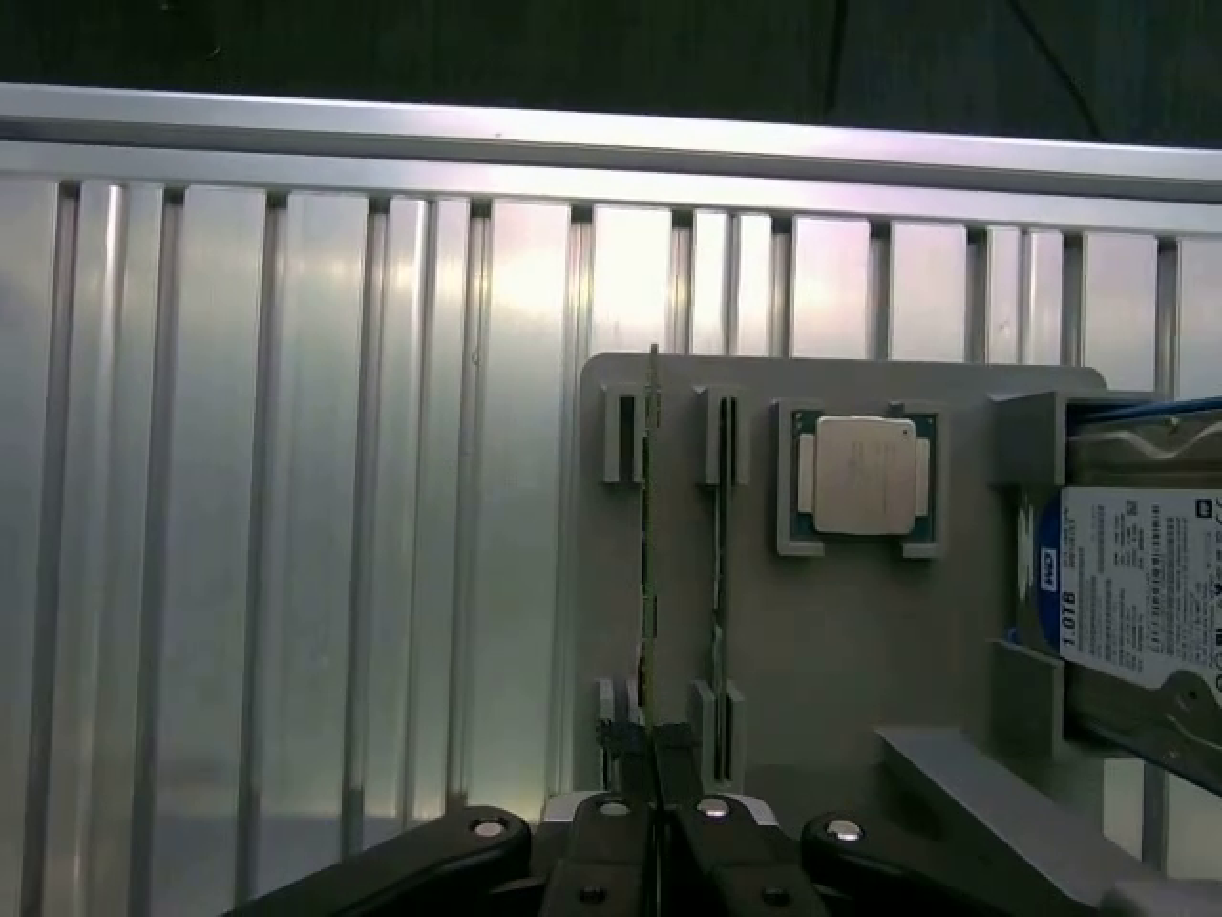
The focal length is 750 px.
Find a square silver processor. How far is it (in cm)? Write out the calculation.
Location: (867, 463)
Edges: (866, 417), (866, 533)
Span in pixels = 533 - 417 = 116 px
True span ~ 4.3 cm
Depth = focal length * true span / span in pixels = 750 * 4.3 / 116 = 27.8 cm
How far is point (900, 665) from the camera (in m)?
0.289
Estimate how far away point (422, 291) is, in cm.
29.4
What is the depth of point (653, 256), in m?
0.297
